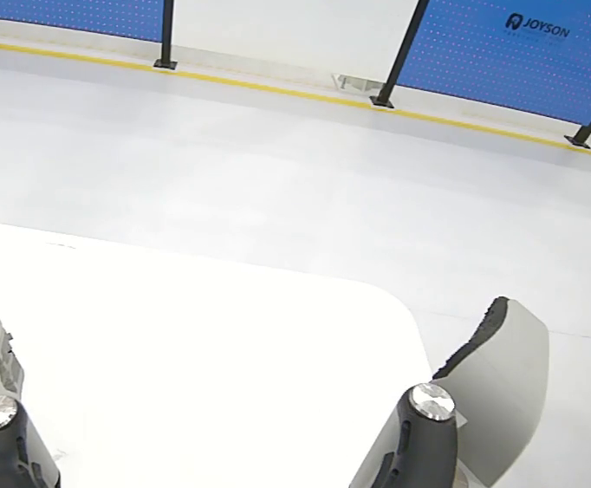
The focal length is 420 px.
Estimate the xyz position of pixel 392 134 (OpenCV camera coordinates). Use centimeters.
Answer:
(51.8, -60.4, 251.9)

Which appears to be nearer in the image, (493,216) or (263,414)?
(263,414)

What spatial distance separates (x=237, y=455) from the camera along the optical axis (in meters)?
0.283

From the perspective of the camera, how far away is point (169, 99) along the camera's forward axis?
2257 millimetres

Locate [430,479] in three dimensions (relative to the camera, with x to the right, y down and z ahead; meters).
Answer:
(0.024, 0.044, 0.076)

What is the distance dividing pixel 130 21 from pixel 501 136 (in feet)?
7.906

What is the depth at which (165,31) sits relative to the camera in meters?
2.434

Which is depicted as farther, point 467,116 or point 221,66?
point 467,116

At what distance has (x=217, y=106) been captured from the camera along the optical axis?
7.587 feet

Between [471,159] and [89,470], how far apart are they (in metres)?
2.580

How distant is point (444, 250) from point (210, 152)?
111.0 cm

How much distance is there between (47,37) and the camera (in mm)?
2414

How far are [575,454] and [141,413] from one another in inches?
53.28

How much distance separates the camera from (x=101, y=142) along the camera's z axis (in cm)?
179.7

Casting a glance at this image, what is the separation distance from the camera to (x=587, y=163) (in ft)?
9.480

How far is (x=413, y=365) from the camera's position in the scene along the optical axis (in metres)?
0.386

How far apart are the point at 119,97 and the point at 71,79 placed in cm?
33.2

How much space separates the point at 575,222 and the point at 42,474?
101.37 inches

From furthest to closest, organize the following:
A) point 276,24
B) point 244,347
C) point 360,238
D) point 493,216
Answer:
1. point 276,24
2. point 493,216
3. point 360,238
4. point 244,347

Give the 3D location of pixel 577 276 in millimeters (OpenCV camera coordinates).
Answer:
(1155, 142, 1867)

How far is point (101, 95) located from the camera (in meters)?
2.124

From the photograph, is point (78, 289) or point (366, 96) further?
point (366, 96)

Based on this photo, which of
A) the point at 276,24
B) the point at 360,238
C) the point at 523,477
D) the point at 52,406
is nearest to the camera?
the point at 52,406
